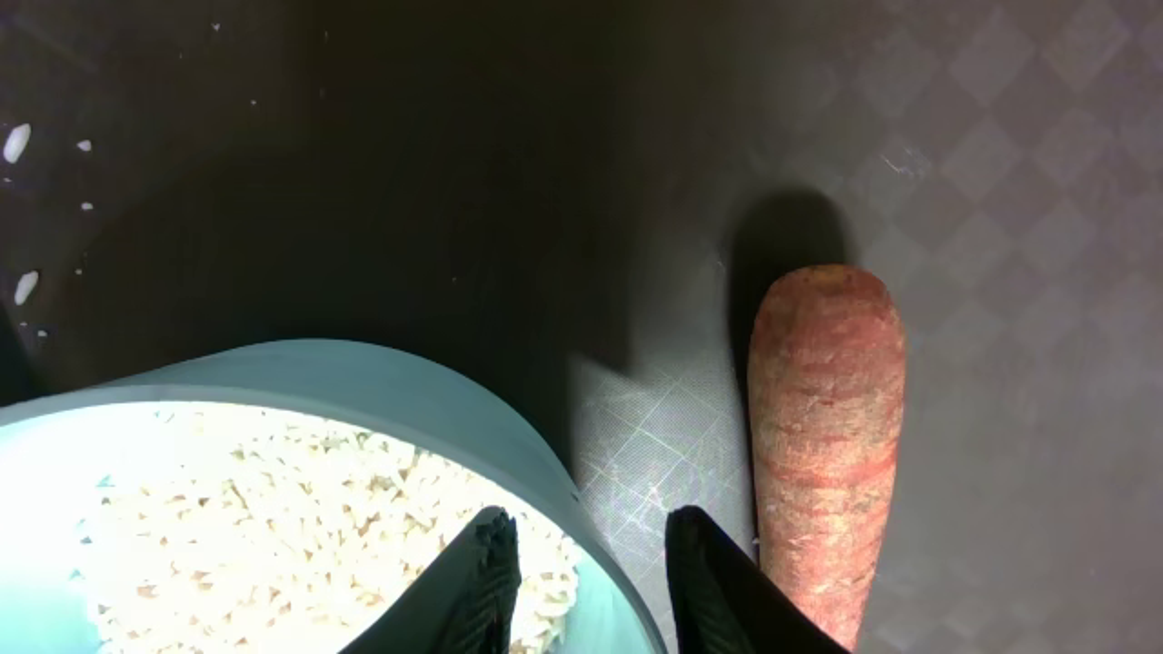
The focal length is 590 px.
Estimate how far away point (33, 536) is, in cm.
10.4
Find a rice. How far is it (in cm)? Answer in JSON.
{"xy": [260, 538], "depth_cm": 11.5}
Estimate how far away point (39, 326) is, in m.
0.105
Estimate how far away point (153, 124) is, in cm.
9.5
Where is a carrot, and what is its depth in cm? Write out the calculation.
Location: (825, 360)
Edge pixels: (753, 457), (894, 457)
Apparent size = 894 - 753 = 141 px
Physical size ≈ 2.4 cm
Distance = focal length × physical size / apparent size = 590 × 2.4 / 141 = 10.0 cm
